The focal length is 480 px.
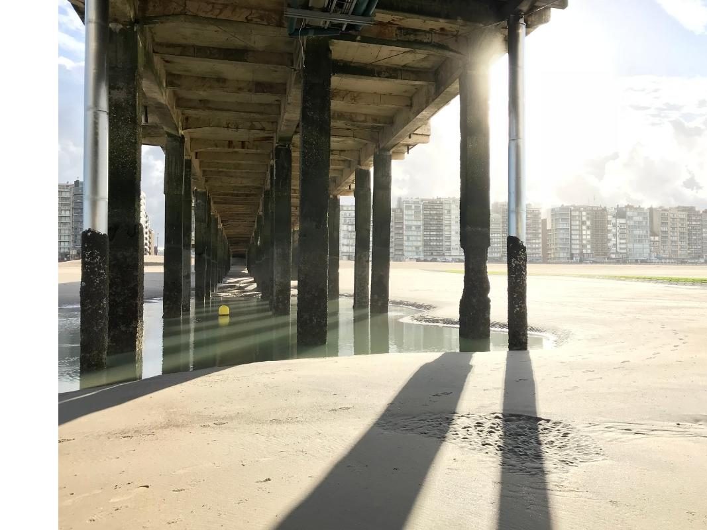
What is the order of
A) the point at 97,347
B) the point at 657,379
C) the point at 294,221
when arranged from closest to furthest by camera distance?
the point at 657,379 < the point at 97,347 < the point at 294,221

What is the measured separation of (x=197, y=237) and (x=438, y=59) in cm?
1226

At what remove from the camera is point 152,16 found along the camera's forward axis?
7.92 m

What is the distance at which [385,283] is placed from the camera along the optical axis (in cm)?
1479

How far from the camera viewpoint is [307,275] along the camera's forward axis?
8276 mm

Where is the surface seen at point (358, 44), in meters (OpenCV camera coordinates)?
(0.11, -4.35, 9.49)

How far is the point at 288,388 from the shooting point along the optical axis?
464cm

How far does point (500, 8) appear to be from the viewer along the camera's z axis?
8780 millimetres

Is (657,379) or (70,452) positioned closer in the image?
(70,452)

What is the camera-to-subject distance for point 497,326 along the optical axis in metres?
10.9

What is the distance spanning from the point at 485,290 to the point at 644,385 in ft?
13.8

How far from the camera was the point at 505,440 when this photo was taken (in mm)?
3207

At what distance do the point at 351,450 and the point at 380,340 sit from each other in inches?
260

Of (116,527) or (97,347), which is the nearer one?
(116,527)

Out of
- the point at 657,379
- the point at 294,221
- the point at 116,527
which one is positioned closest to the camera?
the point at 116,527

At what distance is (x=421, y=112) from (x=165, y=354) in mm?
8180

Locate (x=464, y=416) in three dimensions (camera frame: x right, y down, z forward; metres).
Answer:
(0.86, 1.18, 3.73)

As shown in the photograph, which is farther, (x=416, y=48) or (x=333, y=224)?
(x=333, y=224)

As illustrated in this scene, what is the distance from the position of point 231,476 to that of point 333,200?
20553mm

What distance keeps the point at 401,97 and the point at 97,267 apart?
8953 mm

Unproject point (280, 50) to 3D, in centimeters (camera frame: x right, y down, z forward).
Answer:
(-150, -442, 992)

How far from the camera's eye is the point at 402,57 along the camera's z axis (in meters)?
10.3

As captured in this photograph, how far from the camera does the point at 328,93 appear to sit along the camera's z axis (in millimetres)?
8385
